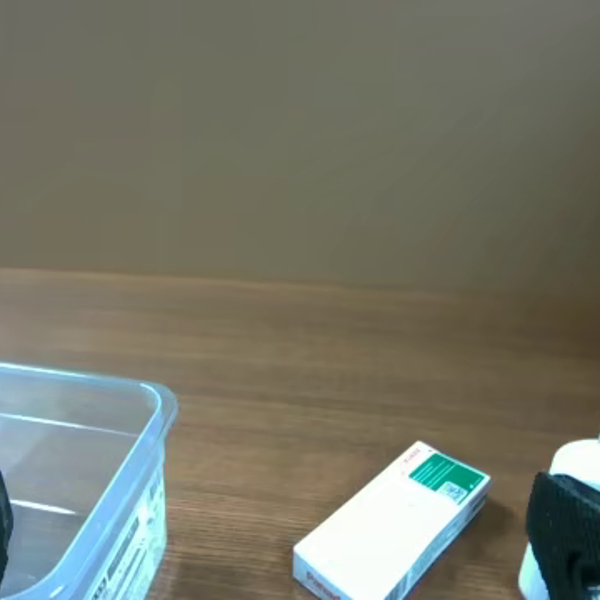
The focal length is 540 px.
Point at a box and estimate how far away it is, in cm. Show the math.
Pixel: (364, 557)
Endpoints: (360, 490), (426, 567)
Apparent span = √((426 - 360)² + (567 - 490)²) = 101 px
Physical span ≈ 5.2 cm
Distance from the camera = focal length · physical span / apparent span = 540 · 5.2 / 101 = 27.8 cm
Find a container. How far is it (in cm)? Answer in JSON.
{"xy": [67, 427], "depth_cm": 30.5}
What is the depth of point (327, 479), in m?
0.356
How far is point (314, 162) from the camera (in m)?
0.579
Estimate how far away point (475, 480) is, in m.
0.321
